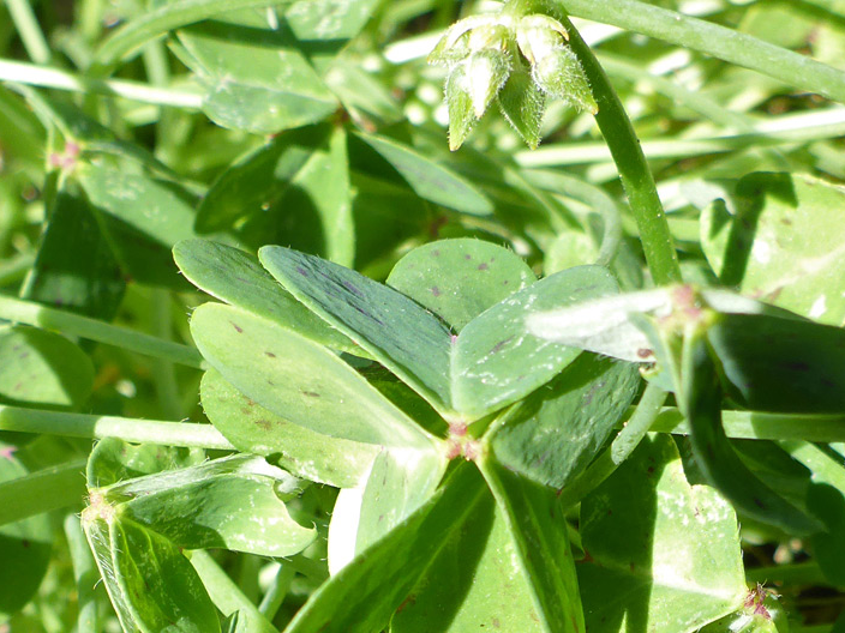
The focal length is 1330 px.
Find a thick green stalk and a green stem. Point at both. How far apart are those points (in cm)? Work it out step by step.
Thick green stalk: at (630, 168), depth ≈ 7.5 cm
Green stem: at (31, 314), depth ≈ 9.6 cm
Gap in the image plane ≈ 3.8 cm
Depth gap = 9.6 - 7.5 = 2.1 cm
Total distance = √(gap in the image plane² + depth gap²) = √(3.8² + 2.1²) = 4.3 cm
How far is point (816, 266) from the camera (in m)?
0.088
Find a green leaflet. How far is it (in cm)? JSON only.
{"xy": [652, 562], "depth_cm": 7.9}
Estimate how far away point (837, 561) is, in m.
0.086
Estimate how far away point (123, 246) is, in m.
0.107
